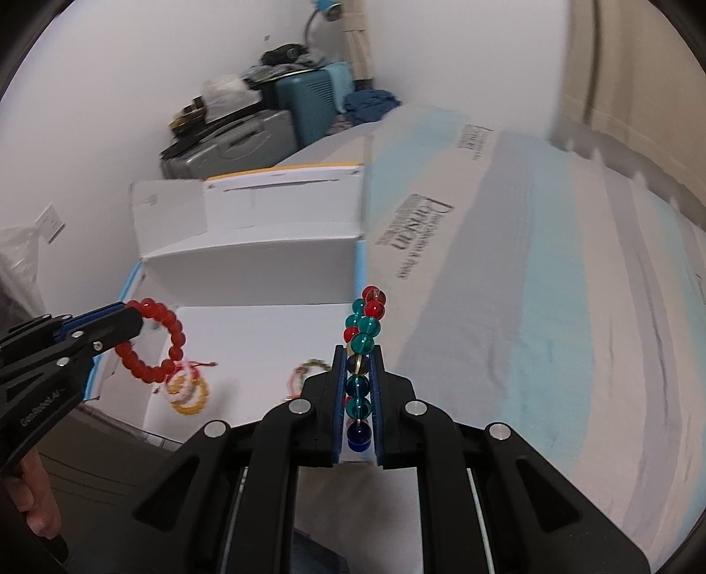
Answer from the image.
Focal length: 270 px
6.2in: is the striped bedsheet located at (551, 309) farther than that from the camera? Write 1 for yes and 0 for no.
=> 1
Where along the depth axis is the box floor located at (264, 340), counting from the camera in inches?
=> 14.0
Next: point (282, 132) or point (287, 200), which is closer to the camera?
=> point (287, 200)
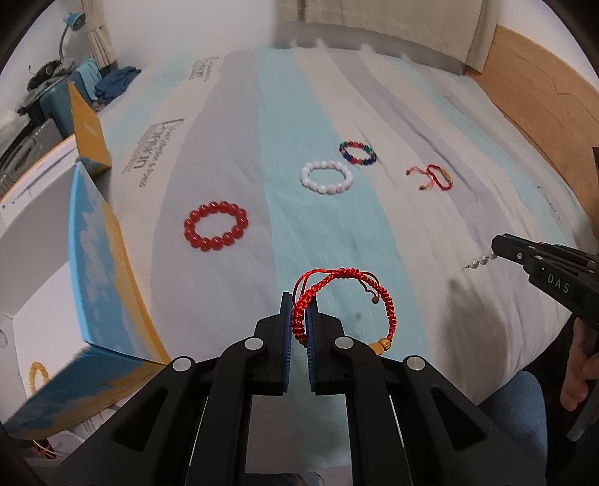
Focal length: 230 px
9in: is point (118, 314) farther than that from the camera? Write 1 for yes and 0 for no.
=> 0
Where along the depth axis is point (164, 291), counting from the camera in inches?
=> 8.4
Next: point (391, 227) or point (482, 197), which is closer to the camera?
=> point (391, 227)
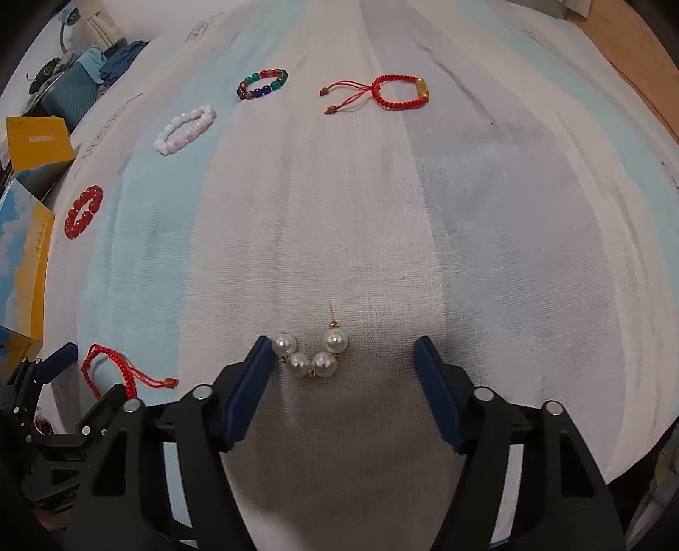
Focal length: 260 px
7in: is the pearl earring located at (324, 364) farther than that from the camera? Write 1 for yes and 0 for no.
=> 0
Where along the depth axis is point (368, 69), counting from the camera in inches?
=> 8.1
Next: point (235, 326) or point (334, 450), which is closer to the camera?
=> point (334, 450)
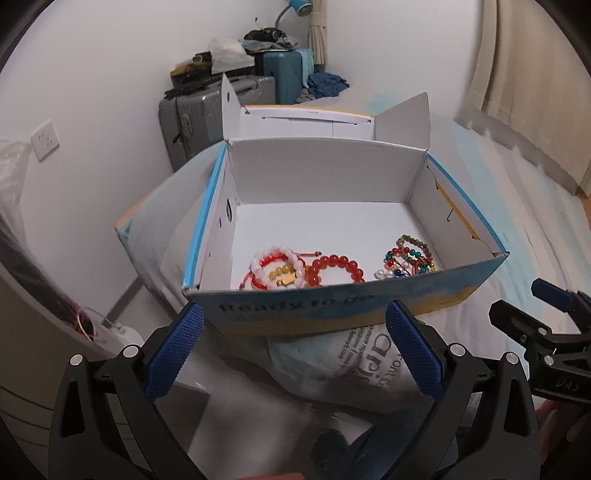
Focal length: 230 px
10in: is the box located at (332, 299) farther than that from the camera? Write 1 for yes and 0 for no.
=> 0
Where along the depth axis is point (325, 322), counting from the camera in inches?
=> 8.4
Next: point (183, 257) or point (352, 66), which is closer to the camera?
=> point (183, 257)
